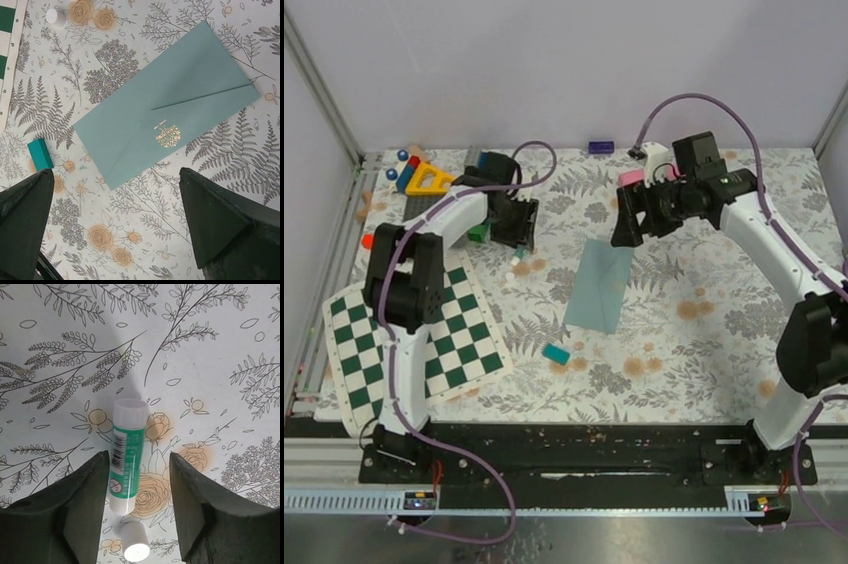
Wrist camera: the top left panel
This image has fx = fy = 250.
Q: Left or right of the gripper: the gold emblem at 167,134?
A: right
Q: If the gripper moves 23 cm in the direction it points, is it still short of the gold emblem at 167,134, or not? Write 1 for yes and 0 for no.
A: 0
